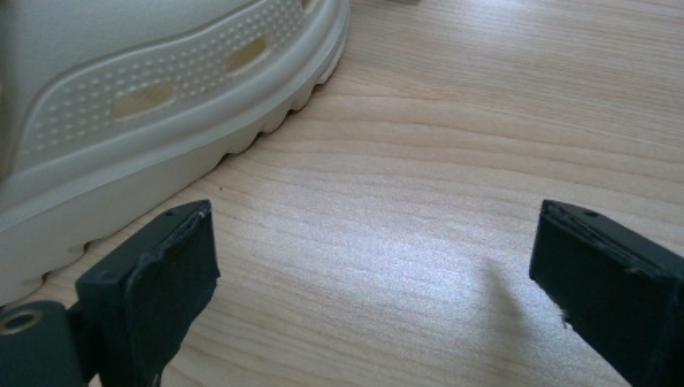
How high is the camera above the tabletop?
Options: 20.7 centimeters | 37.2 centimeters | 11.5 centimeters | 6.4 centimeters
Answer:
11.5 centimeters
